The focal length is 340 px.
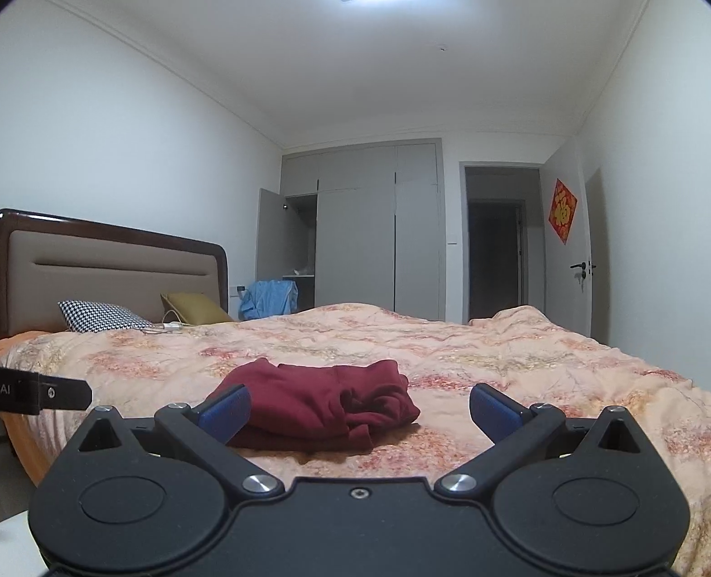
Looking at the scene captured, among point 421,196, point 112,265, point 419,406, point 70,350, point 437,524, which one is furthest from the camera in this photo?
point 421,196

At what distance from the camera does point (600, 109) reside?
1946 mm

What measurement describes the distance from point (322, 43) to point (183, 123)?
1192mm

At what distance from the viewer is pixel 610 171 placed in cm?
200.6

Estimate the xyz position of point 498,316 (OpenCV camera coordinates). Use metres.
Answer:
(0.777, 0.146, 1.728)

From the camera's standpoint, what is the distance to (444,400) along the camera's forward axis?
18.31 inches

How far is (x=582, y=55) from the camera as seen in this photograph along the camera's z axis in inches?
64.79

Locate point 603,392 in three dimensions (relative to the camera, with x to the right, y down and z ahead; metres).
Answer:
(0.405, 0.164, 0.425)

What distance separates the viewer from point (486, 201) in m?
3.938

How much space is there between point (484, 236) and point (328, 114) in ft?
8.488

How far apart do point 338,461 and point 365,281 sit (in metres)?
2.903

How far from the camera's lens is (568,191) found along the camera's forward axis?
7.337ft

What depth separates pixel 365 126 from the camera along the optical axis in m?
3.246

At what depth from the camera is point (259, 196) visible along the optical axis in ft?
10.339

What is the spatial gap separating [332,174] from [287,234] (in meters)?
0.814

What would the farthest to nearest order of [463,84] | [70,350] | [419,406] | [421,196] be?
[421,196]
[463,84]
[70,350]
[419,406]

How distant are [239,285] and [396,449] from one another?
9.243 feet

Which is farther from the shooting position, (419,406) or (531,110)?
(531,110)

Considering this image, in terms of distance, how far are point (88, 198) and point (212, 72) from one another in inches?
60.67

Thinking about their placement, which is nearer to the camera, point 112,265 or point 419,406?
point 419,406

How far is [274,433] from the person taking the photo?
325 mm

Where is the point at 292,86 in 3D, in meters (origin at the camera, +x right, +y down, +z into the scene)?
(-0.562, -1.793, 2.592)

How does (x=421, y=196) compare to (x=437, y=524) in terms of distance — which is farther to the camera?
(x=421, y=196)
